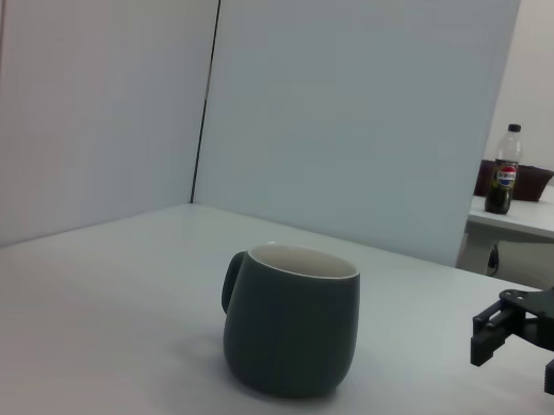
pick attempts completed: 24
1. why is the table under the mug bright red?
it isn't red, it's white
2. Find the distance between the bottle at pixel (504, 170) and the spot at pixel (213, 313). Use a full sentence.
In the real scene, the bottle at pixel (504, 170) and the spot at pixel (213, 313) are separated by 51.2 inches, point to point.
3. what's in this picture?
a dark mug sits on a white table between pale panels, with a drink bottle in the background and part of a black gripper at the right edge.
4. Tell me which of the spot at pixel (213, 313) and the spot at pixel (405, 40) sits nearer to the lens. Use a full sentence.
For the spot at pixel (213, 313) versus the spot at pixel (405, 40), closer to the camera is the spot at pixel (213, 313).
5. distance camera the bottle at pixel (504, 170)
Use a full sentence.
The range from the camera to the bottle at pixel (504, 170) is 66.3 inches.
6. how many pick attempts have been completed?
24 attempts
